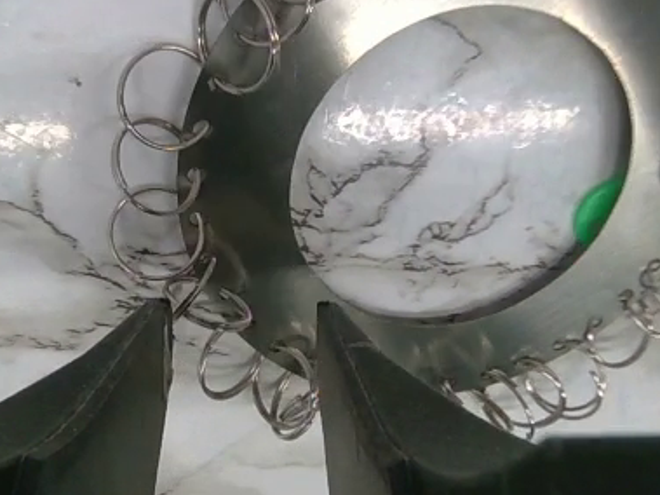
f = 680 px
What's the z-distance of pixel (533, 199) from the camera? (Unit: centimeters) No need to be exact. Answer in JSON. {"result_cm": 19}
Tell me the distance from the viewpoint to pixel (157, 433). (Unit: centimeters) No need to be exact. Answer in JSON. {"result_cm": 13}
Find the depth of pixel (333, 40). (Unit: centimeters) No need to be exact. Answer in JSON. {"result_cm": 15}
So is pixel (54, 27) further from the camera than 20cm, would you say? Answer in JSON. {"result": false}
